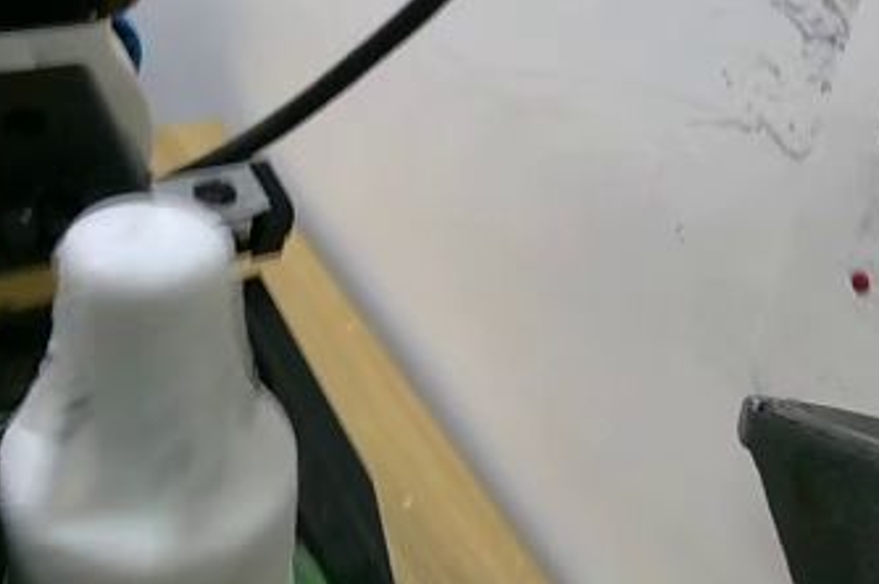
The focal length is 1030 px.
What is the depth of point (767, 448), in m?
0.101
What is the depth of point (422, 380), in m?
0.483
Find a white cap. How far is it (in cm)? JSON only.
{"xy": [143, 466], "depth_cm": 8.3}
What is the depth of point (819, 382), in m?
0.212
